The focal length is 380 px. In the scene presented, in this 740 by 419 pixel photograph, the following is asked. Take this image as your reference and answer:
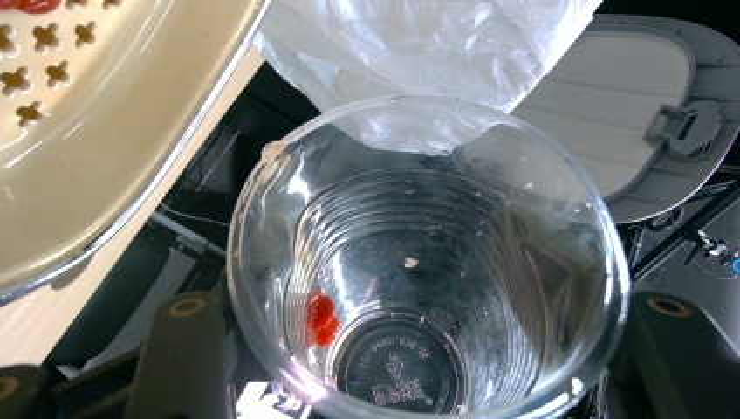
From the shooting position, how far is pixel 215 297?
7.3 centimetres

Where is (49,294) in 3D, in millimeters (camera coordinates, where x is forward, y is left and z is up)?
(322, 274, -73)

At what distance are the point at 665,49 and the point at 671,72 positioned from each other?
0.023 m

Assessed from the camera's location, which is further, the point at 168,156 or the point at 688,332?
the point at 168,156

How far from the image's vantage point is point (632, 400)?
0.217 ft

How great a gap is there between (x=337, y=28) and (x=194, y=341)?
0.187 meters

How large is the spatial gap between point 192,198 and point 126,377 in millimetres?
2254

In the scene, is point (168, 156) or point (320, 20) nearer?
point (168, 156)

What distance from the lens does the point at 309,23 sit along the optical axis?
21.4 cm

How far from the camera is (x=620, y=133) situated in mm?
364

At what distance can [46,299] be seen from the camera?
12.65 inches

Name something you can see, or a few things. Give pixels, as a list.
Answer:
- cup [428, 262]

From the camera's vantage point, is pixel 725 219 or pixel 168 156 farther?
pixel 725 219

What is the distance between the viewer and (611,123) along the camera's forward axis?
36.8cm

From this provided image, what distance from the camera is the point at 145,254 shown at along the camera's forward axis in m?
1.027

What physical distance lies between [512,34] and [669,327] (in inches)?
6.45

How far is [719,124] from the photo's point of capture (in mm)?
323

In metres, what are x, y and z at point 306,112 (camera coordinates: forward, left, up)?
(1.761, 0.293, 0.448)
